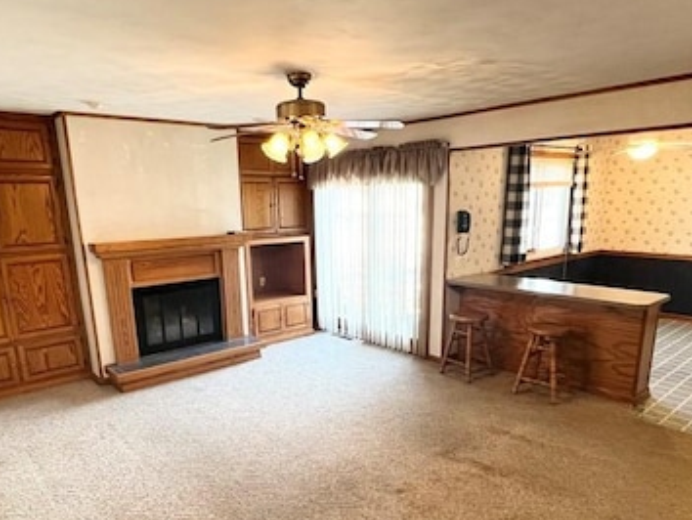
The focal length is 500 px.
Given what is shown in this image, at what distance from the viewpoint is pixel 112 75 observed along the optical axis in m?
3.11

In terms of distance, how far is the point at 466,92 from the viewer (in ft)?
12.8

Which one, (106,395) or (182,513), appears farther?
(106,395)

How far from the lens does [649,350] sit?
4.18m

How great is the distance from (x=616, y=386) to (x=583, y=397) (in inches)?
10.7

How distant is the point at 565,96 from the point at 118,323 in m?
4.20

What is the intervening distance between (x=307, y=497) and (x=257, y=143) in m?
4.07

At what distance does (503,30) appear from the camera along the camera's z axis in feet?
8.06

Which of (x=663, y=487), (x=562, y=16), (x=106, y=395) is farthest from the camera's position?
(x=106, y=395)

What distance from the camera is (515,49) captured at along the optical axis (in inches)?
109

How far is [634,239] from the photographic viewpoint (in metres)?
7.10

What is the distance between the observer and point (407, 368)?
4981mm

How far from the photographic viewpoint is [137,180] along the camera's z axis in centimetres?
479

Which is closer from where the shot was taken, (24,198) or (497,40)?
(497,40)

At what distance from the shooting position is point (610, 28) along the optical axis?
2.49 metres

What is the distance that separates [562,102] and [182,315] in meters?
3.89

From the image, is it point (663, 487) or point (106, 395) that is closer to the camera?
point (663, 487)

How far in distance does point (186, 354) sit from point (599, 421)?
3.68 m

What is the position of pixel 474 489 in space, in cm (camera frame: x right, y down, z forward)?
(75, 137, 284)

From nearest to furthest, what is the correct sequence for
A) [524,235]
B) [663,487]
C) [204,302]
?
[663,487] < [204,302] < [524,235]

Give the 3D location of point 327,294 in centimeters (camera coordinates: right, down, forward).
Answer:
(-24, 48, 625)

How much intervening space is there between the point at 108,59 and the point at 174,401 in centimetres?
267

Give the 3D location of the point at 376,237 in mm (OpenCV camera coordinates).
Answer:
(319, -187, 5602)
